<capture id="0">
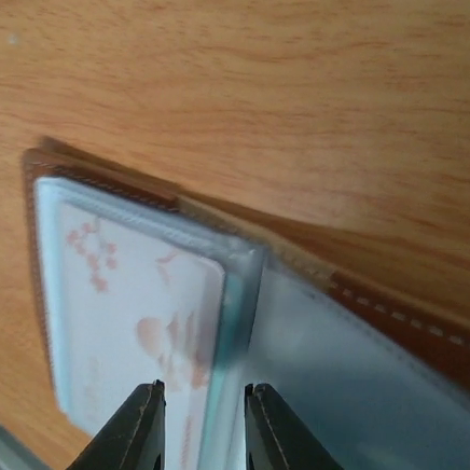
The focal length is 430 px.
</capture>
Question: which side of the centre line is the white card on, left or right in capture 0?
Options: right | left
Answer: left

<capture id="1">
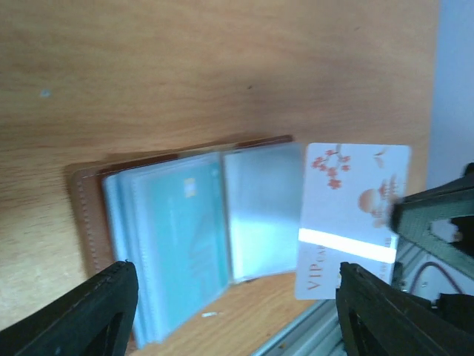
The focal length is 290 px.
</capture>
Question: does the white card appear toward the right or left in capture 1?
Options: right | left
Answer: right

